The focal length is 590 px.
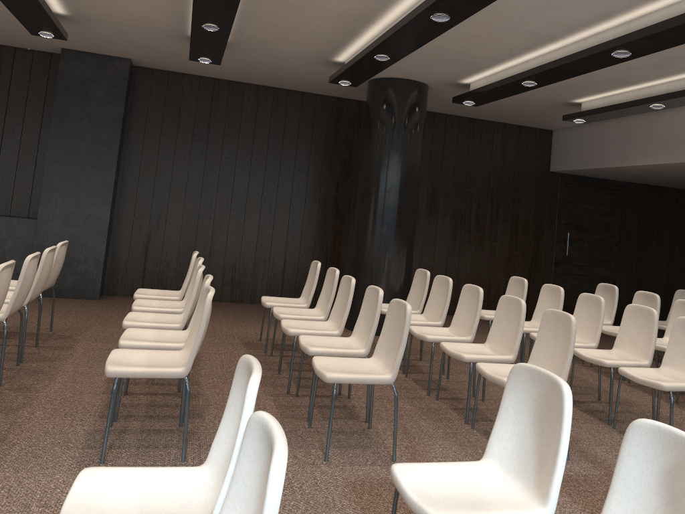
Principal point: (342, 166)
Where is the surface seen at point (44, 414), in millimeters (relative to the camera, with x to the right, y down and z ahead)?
(-1840, 1532, 3620)

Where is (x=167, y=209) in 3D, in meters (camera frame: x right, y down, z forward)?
(-2.43, 0.59, 8.16)

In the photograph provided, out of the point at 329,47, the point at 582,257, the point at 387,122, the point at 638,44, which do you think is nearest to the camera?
the point at 638,44

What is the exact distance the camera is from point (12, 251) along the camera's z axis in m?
7.28

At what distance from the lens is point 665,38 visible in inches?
169

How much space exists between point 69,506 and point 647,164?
7.81 meters

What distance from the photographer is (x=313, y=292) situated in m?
5.85

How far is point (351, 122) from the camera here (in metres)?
8.91

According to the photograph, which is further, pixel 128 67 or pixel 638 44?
pixel 128 67

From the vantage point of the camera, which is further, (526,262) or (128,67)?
(526,262)

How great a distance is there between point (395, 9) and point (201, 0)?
5.17 feet

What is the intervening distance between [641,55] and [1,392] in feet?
17.5

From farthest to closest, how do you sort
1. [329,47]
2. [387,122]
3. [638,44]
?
[387,122], [329,47], [638,44]

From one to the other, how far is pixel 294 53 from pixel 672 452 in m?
5.59

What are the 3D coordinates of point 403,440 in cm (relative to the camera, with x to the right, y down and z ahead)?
(40, 177, 379)

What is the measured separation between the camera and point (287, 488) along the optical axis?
2.98m

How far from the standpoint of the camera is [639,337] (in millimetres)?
4954

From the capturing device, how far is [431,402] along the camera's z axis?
4.65 meters

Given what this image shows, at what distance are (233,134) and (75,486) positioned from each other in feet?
22.2

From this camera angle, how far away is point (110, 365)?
3185 mm

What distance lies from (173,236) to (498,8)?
5.47 metres

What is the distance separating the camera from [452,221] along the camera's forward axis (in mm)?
9275

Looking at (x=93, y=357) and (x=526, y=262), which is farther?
(x=526, y=262)
